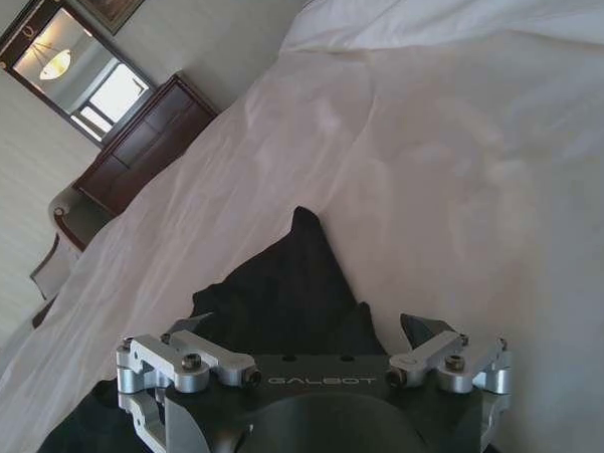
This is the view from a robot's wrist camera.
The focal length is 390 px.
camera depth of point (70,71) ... 2.970 metres
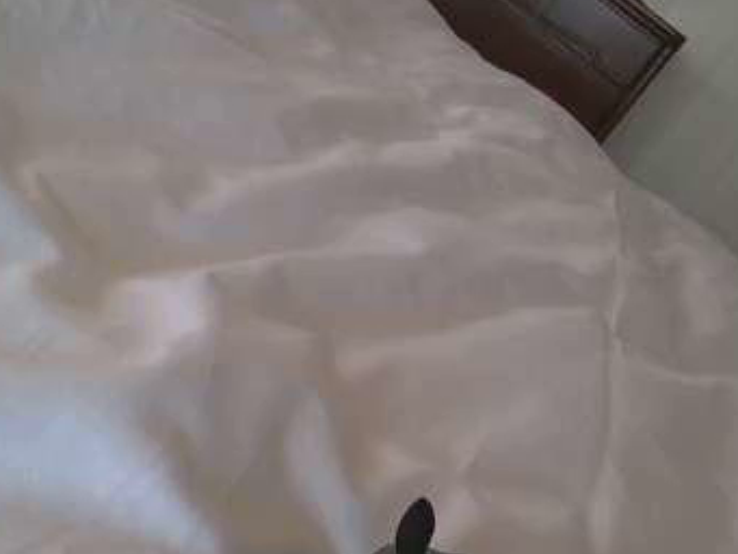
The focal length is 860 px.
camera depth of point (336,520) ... 0.210 metres
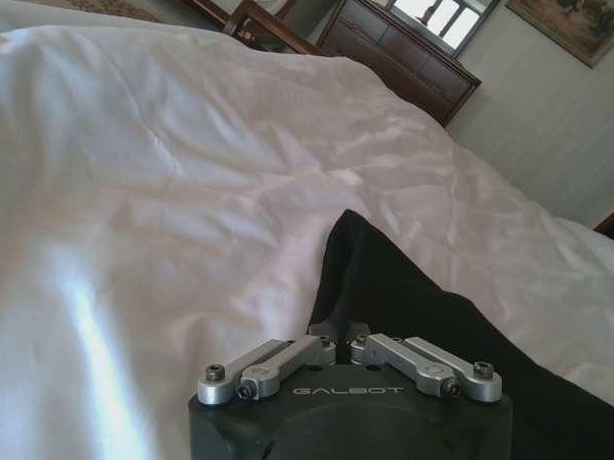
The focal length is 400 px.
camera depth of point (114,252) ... 0.227 metres
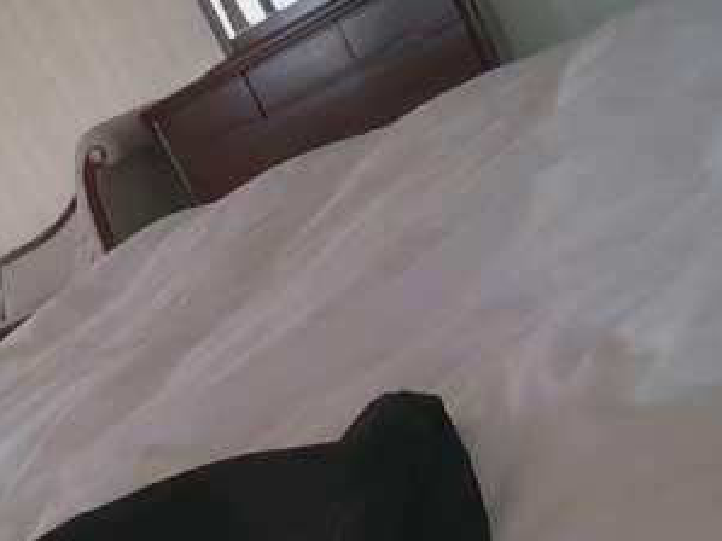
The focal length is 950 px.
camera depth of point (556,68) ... 1.263 metres
